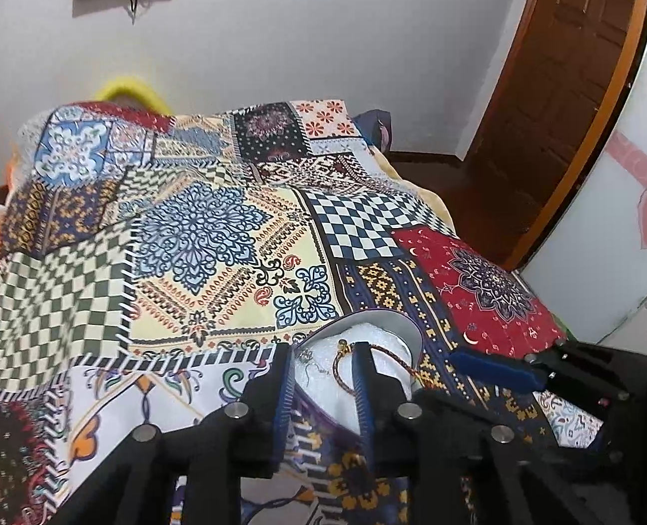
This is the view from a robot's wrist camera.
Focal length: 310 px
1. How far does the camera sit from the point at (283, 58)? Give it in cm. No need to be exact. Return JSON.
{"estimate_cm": 109}
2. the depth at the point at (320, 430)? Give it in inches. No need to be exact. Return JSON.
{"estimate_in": 7}
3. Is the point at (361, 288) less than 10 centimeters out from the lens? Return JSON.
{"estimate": false}
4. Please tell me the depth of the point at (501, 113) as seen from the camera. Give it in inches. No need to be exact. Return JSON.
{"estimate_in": 60}
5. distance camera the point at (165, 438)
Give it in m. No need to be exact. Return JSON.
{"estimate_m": 0.06}
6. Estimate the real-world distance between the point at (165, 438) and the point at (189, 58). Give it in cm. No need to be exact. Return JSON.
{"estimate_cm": 130}
